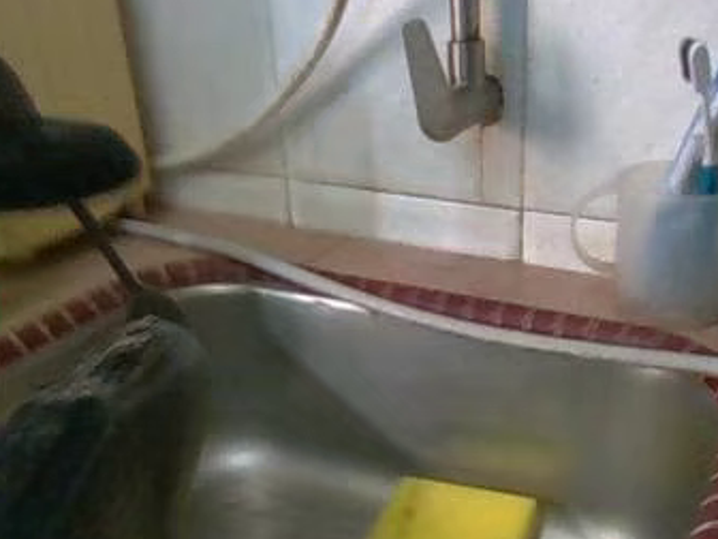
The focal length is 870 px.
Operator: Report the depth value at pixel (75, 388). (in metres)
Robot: 0.080 m
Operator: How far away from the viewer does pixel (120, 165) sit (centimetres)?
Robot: 34.1 cm
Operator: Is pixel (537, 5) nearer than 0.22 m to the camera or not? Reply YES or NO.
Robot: NO
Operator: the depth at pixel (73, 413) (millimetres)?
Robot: 74 mm
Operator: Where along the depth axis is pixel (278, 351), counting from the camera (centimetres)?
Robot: 61.0 cm
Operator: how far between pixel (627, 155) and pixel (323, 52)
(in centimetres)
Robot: 21.1 cm
